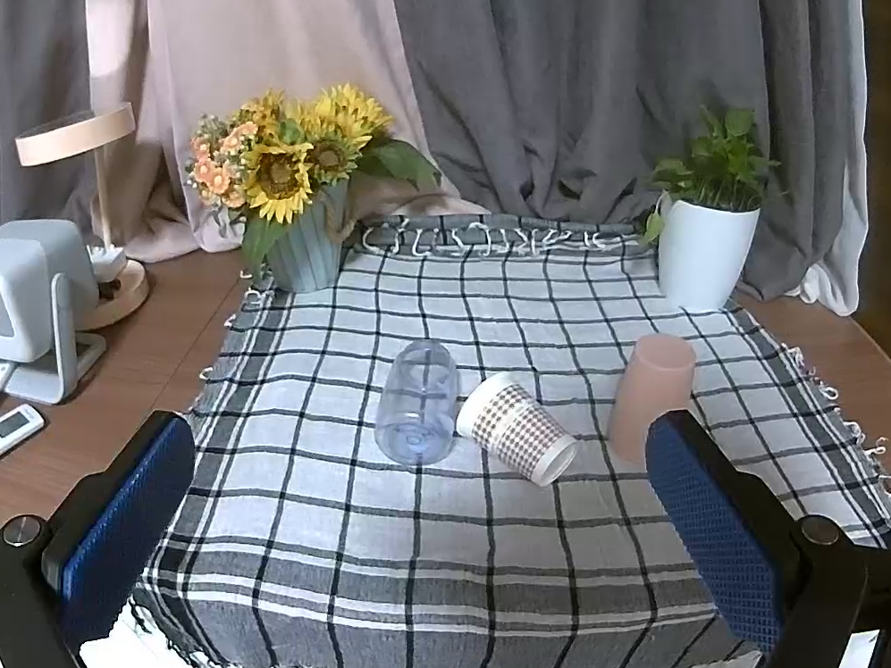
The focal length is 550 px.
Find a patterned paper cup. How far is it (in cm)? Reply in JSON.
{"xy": [503, 420], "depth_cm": 45.3}
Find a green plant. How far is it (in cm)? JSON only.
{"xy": [727, 171], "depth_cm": 61.1}
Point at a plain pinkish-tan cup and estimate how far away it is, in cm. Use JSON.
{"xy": [657, 379], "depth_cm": 43.4}
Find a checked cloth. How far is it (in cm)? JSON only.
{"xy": [309, 553], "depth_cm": 38.8}
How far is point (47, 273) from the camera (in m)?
0.51
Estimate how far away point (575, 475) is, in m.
0.46
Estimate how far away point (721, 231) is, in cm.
62.4
